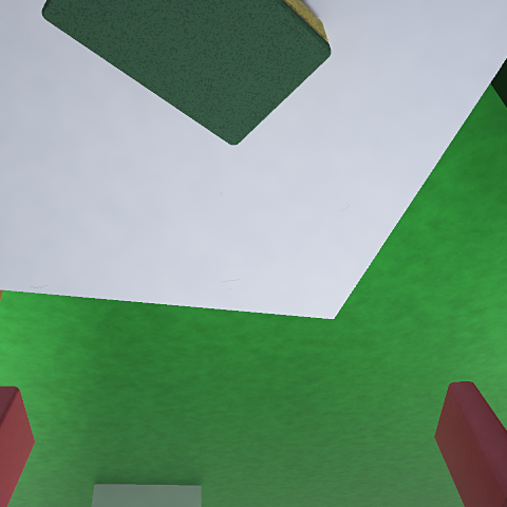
Depth aside, aligning with the sponge needs a move of 12 millimetres to the left and 41 millimetres up.
Only counting the approach direction, the sponge is forward of the fingertip plane by 151 millimetres.
The lateral shift required before the jaws line up with point [409, 164] is 99 millimetres to the right.
Point [409, 164] appears at a camera distance of 286 millimetres.
